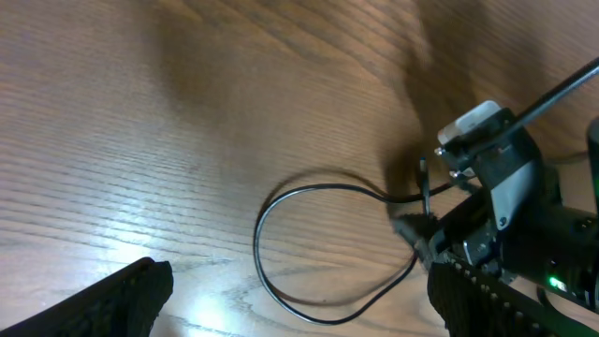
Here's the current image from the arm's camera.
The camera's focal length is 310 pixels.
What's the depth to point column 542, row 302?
That's 17.1 in.

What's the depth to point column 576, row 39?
That's 14.2 in.

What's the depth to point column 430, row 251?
That's 8.8 in.

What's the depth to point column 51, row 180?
That's 8.1 in.

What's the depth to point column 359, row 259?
That's 12.2 in.

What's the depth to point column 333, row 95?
That's 10.5 in.

